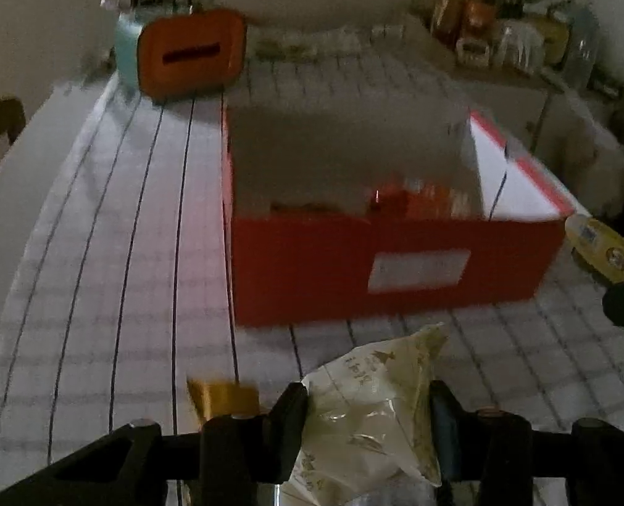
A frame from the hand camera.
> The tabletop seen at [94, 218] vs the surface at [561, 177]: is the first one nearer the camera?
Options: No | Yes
Yes
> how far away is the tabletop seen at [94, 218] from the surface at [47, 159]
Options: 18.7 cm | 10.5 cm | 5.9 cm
18.7 cm
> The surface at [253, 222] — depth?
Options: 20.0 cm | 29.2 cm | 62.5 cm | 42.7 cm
29.2 cm
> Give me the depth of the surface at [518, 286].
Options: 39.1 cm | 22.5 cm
39.1 cm
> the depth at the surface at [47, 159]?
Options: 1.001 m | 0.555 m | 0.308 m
0.555 m
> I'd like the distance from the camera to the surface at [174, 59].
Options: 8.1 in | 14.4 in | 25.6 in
25.6 in
